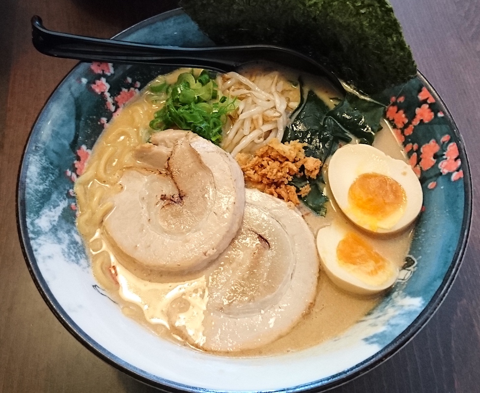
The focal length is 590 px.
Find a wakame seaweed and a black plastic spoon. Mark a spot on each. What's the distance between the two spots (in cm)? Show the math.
Wakame seaweed: pixel (330, 134), depth ≈ 30.2 cm
Black plastic spoon: pixel (169, 52), depth ≈ 28.4 cm
Offset in the image plane ≈ 9.0 cm
Depth offset = 30.2 − 28.4 = 1.8 cm
Distance = √(offset in the image plane² + depth offset²) = √(9.0² + 1.8²) = 9.2 cm
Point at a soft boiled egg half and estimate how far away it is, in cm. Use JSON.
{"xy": [374, 188], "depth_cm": 27.8}
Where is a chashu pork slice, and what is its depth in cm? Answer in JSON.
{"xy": [261, 278], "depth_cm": 26.7}
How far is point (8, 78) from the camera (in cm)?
33.0
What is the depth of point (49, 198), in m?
0.269
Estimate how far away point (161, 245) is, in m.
0.268
